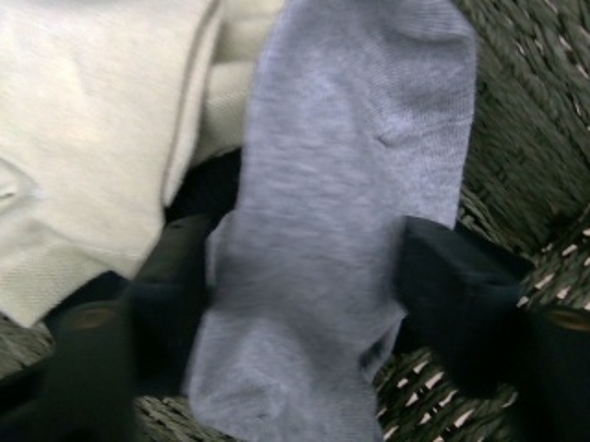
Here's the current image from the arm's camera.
### Distance of the surface at (28, 56) from the lens?
11.5 centimeters

### Distance of the grey sock at pixel (338, 210) from the lens?
8.1 centimeters

### Distance of the surface at (454, 290) from the lens?
7.3 centimeters

### Distance of the cream sock at pixel (80, 127) from the lens?
11.4 centimeters

